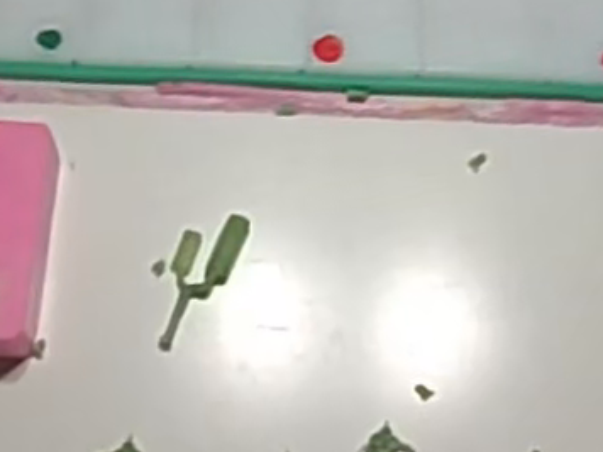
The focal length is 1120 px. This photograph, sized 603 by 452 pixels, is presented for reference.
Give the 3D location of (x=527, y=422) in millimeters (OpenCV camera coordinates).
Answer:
(67, 58, 334)

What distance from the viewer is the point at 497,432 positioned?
33.3 cm

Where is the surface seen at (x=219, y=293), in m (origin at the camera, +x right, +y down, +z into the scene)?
(-0.025, 0.021, 0.347)

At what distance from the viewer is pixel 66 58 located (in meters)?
0.372

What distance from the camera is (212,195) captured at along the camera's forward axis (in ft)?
1.177

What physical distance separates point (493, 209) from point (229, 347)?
9.6 centimetres

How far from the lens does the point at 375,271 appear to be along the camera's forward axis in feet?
1.155

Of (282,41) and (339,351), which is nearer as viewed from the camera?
(339,351)

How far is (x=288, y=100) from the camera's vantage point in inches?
14.75

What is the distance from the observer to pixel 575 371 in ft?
1.120

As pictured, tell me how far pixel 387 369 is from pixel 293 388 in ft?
0.094

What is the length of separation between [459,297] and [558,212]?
0.044 meters

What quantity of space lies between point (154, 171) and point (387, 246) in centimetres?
7.9

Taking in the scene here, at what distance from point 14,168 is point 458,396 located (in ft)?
0.495

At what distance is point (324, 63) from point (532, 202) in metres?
0.082

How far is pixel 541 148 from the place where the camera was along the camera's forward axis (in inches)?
14.62

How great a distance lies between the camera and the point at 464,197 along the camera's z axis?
1.192 feet

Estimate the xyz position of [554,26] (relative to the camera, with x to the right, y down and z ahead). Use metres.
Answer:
(0.086, -0.068, 0.380)

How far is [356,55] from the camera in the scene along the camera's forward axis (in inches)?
14.77

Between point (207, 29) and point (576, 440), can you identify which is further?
point (207, 29)
